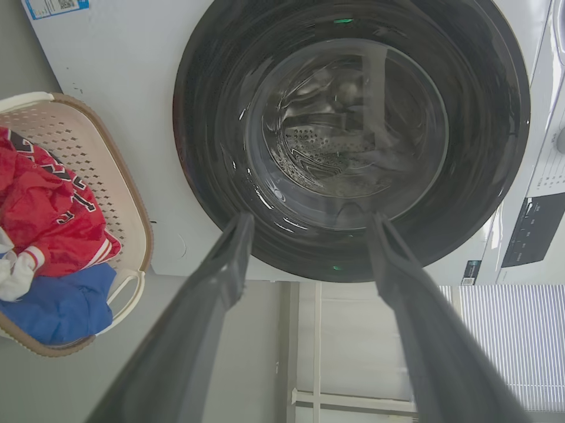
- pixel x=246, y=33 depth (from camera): 35.6cm.
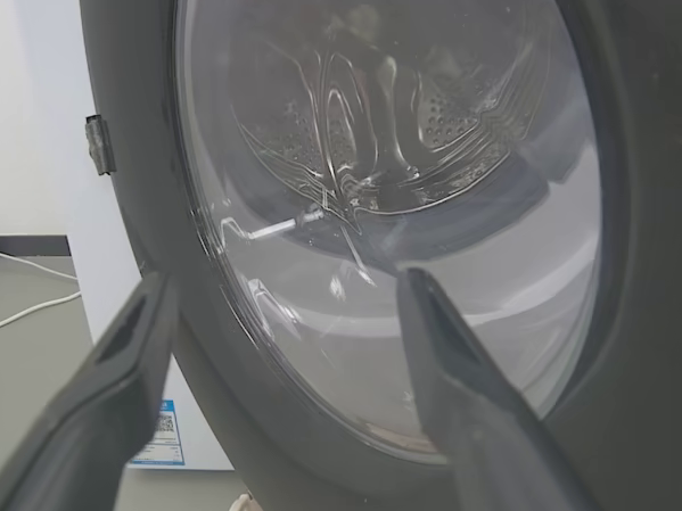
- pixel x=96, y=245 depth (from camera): 50.9cm.
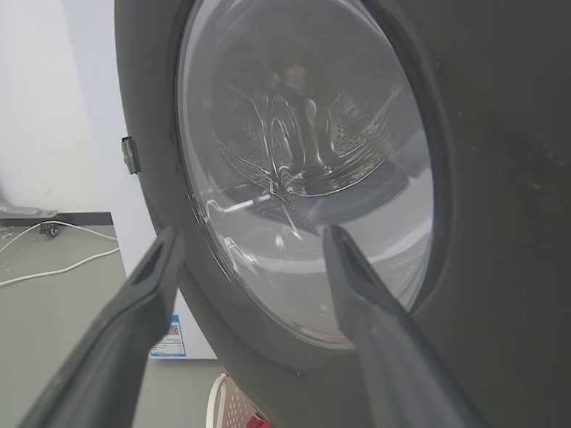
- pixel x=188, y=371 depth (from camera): 68.0cm.
